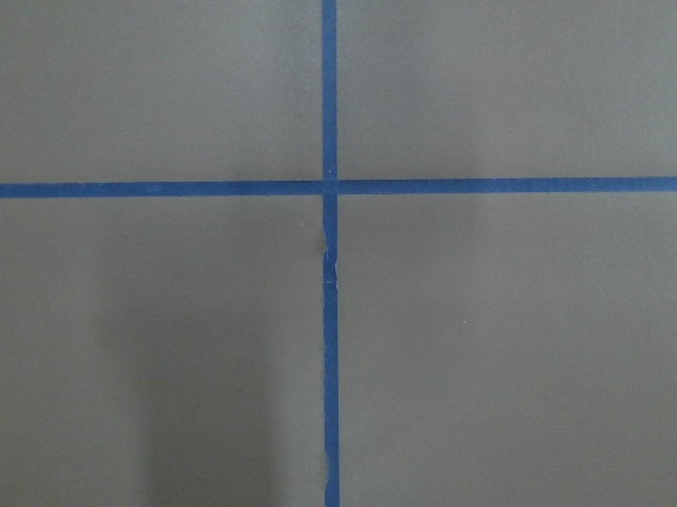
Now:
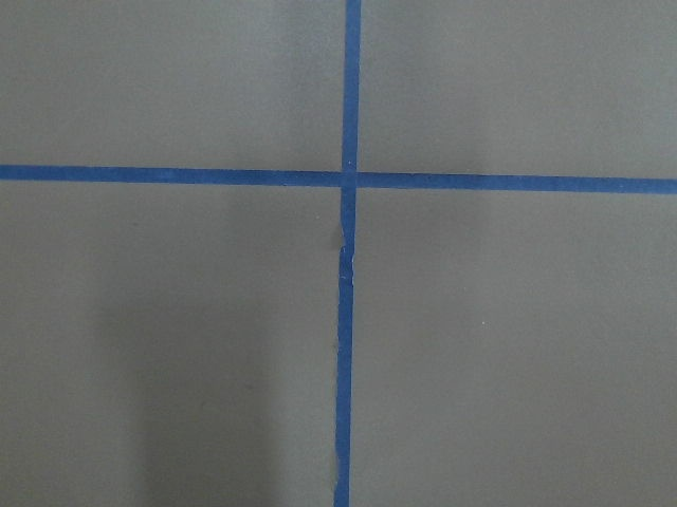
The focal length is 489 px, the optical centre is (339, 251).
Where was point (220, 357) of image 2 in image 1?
[211, 362]
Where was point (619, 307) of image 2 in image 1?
[596, 303]
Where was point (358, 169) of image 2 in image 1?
[338, 177]
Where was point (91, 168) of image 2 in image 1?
[82, 184]
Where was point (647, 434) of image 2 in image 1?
[629, 426]
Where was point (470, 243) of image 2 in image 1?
[449, 245]
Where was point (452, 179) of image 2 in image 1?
[429, 183]
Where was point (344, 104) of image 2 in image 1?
[323, 115]
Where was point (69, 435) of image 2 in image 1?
[67, 442]
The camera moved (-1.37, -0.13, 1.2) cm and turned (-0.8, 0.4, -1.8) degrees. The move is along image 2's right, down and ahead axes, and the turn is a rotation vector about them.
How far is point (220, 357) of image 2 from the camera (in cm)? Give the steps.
In image 1: (211, 362)
Lens distortion: small
With the camera's turn undone = (211, 362) rotated by (0.8, -0.4, 1.8) degrees = (204, 351)
Disparity in x = 204 − 220 = -16 px
Pixels from centre = 204 − 339 = -135 px
Depth = (focal length × move right − pixels from centre × move ahead) / disparity = (489 × (-1.37) − (-135) × 1.2) / (-16) = (-669.93 − (-162)) / (-16) = -507.93 / (-16) = 31.7 cm
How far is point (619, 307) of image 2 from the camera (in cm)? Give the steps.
In image 1: (596, 303)
Lens distortion: small
With the camera's turn undone = (596, 303) rotated by (0.8, -0.4, 1.8) degrees = (590, 304)
Disparity in x = 590 − 619 = -29 px
Pixels from centre = 590 − 339 = 251 px
Depth = (focal length × move right − pixels from centre × move ahead) / disparity = (489 × (-1.37) − 251 × 1.2) / (-29) = (-669.93 − 301.2) / (-29) = -971.13 / (-29) = 33.5 cm
